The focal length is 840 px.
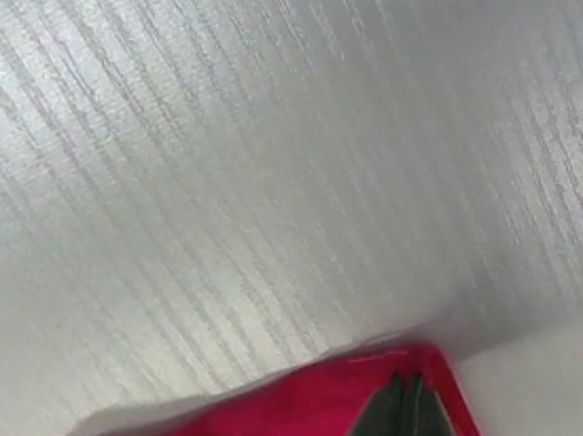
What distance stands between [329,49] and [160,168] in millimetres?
36

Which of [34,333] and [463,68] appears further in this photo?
[34,333]

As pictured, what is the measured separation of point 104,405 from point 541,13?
0.110 meters

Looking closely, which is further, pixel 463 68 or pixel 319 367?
pixel 319 367

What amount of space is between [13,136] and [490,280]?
0.085 meters

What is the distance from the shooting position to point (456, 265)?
14.8 cm

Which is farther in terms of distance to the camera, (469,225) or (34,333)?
(34,333)

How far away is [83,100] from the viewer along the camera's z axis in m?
0.146

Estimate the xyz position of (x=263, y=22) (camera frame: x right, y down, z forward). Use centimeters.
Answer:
(-0.4, -3.1, 13.7)

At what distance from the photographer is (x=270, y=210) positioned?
0.487ft

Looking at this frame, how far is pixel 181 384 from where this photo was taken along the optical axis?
16.5 cm

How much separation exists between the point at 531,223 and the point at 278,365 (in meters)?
0.055

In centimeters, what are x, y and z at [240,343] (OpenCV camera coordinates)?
(-0.9, 2.4, 16.0)

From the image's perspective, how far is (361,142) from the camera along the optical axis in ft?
0.464

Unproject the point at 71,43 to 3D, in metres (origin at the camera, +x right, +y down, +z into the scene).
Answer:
(-0.034, -0.027, 0.143)

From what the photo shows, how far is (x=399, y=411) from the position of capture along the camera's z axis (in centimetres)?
12.6

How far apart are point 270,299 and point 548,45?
66 mm

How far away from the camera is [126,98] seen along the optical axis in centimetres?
14.5

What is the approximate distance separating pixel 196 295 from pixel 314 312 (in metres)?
0.022

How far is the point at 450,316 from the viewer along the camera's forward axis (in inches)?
5.96

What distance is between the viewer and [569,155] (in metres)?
0.137
